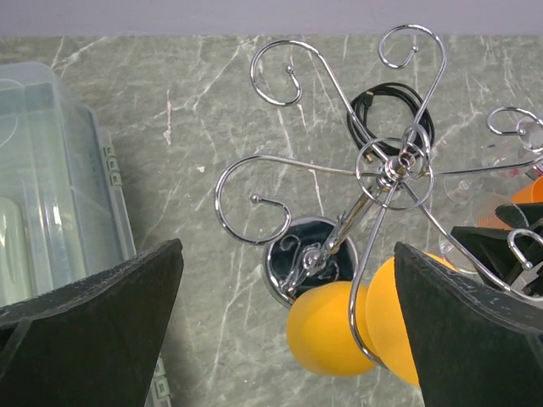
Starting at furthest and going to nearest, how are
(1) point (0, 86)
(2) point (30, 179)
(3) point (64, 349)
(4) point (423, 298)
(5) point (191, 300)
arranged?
(5) point (191, 300), (1) point (0, 86), (2) point (30, 179), (4) point (423, 298), (3) point (64, 349)

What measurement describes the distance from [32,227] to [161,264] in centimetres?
25.2

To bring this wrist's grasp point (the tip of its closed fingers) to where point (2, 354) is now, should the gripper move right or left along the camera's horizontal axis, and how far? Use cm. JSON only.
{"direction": "left", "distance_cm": 5.1}

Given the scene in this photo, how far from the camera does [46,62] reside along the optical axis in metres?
0.630

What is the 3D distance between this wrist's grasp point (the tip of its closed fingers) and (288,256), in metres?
0.391

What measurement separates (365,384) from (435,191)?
0.337 meters

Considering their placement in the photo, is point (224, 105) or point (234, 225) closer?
point (234, 225)

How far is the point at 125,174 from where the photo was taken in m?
0.574

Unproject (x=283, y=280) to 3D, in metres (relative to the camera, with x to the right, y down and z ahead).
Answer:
(0.019, 0.110, 0.523)

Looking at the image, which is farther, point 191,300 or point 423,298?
point 191,300

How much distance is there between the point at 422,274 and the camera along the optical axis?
0.359ft

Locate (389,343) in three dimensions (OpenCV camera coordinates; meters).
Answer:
(0.064, 0.076, 0.191)

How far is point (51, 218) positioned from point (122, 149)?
0.908ft

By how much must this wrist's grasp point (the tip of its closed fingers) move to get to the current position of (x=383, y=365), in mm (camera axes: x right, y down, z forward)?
(55, 70, 44)

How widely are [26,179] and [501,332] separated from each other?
14.86 inches

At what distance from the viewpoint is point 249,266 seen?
0.542 meters

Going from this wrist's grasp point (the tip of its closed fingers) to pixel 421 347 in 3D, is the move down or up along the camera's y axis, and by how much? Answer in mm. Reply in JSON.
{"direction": "down", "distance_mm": 27}

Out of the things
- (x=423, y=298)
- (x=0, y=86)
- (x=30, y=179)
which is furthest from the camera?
(x=0, y=86)

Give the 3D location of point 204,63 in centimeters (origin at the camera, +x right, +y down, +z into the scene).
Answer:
(-11.8, -24.8, 66.0)

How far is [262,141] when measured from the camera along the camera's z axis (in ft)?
2.022

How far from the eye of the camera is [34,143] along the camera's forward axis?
1.153 ft

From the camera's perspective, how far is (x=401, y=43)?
28.63 inches

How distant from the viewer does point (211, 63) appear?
0.662 m

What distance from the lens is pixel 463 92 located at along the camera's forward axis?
700 mm

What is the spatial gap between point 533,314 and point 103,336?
0.331 ft

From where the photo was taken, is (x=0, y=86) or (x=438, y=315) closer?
(x=438, y=315)

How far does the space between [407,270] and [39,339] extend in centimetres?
10.6
